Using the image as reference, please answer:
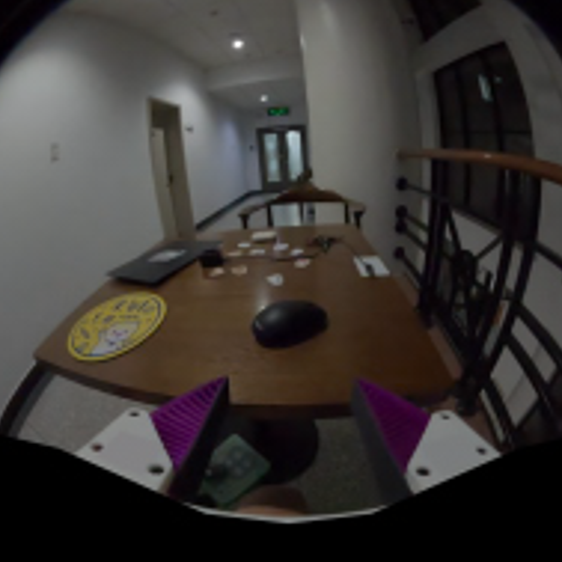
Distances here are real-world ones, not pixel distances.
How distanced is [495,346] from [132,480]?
944 mm

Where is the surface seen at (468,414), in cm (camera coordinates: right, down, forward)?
(82.2, 58.6, 79.8)

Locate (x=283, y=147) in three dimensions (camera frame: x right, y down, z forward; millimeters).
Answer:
(59, -3670, 6474)

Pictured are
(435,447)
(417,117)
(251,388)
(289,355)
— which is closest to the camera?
(435,447)

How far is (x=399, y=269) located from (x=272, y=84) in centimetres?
423.3

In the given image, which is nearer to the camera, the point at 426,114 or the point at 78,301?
the point at 78,301

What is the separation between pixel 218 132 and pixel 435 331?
518.2 centimetres

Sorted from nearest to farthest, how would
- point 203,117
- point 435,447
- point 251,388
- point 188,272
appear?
1. point 435,447
2. point 251,388
3. point 188,272
4. point 203,117

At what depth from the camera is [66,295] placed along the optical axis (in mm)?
1494

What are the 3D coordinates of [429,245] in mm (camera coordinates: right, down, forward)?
(753, -187, 1162)

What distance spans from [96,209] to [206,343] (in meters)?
2.239

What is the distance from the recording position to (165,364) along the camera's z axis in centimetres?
31.5

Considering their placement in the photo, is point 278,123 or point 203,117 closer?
point 203,117

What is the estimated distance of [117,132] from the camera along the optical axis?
184.9 centimetres

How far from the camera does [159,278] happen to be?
0.551 meters

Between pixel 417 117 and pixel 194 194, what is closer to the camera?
pixel 417 117

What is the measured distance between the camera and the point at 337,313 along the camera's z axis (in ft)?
1.297

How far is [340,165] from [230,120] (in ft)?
16.328

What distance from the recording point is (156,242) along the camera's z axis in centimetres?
288.1

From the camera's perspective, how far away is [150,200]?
8.824ft

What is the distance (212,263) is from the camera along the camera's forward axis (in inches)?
24.16

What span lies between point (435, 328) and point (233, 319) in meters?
1.307

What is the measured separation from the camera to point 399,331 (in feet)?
1.106
